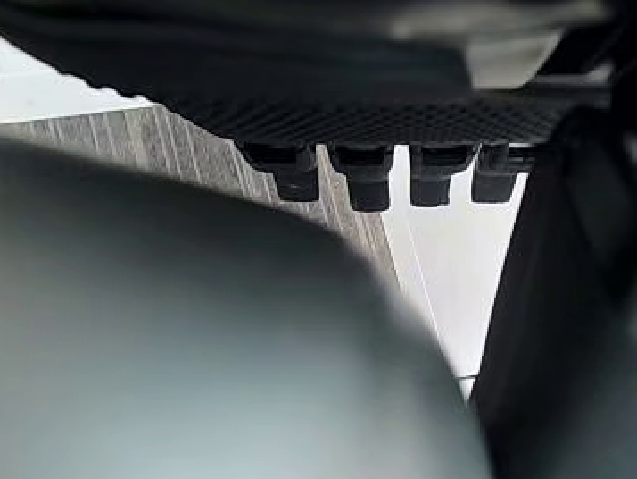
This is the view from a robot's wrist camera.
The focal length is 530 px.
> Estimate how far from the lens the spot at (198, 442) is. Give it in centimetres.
It's about 6.2 centimetres away.
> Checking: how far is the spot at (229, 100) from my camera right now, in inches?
I'd estimate 2.9 inches.
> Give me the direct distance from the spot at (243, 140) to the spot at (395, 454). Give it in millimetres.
It comes to 55 millimetres.
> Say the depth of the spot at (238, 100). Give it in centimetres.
Around 7.2 centimetres.
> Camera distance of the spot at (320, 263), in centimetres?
Looks like 8.5 centimetres.
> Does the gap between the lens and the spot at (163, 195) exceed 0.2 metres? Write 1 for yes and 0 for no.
0
